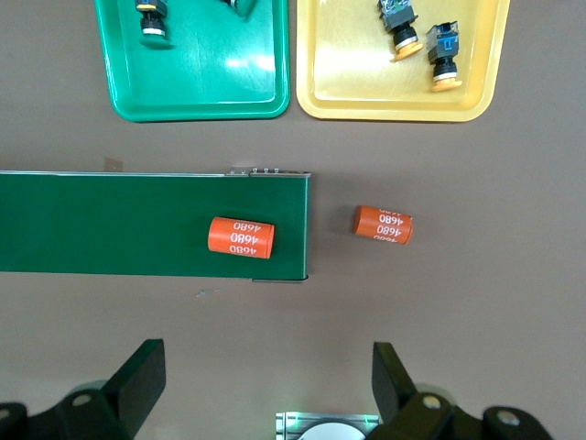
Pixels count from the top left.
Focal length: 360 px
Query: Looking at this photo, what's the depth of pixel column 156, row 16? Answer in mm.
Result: 461 millimetres
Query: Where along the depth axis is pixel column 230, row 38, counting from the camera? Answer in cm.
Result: 48.7 centimetres
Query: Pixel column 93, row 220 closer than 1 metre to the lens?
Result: yes
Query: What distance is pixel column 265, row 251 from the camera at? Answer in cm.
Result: 47.6 centimetres
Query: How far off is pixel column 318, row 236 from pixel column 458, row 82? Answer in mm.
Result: 294 millimetres
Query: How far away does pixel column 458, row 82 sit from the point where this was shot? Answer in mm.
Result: 468 millimetres
